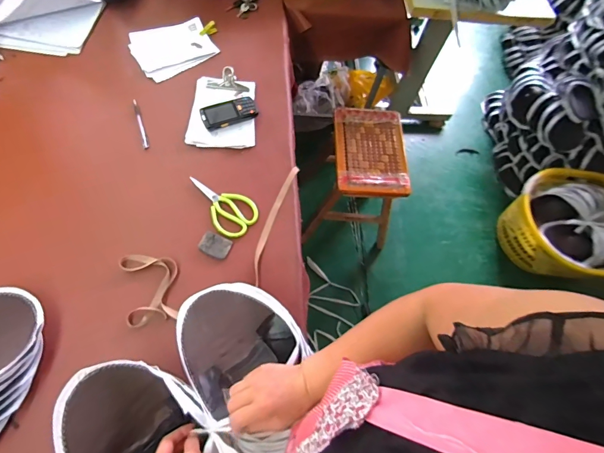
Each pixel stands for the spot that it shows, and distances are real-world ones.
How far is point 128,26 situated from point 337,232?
1078 mm

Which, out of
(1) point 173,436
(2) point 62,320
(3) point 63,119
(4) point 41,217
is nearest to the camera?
(1) point 173,436

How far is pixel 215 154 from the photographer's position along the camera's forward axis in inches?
34.89

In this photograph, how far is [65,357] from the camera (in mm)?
697

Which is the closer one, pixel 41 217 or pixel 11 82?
pixel 41 217

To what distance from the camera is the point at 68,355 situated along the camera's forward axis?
2.291ft

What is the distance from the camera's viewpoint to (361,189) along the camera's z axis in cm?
112.2

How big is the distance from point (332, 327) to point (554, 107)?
1.434 m

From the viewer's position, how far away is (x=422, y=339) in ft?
1.374

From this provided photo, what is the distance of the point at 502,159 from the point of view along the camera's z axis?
6.424ft

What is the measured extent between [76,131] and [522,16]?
155.1cm

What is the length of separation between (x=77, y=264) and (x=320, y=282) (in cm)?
97.2

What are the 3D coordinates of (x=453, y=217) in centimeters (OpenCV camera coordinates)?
(75.8, -4.6, 175.5)

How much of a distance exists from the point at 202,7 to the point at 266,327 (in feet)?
3.309

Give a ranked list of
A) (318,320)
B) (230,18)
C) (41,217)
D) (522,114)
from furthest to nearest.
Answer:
(522,114)
(318,320)
(230,18)
(41,217)

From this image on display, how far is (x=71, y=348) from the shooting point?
704 mm

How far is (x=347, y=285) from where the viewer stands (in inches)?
61.39

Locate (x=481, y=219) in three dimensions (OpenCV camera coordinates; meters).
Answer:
(0.922, -0.042, 1.809)

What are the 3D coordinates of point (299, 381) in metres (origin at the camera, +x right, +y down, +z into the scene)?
(-0.004, 0.224, 0.528)

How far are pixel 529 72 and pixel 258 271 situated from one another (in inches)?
73.21

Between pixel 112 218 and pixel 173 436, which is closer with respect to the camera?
pixel 173 436

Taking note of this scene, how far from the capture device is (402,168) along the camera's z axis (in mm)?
1182
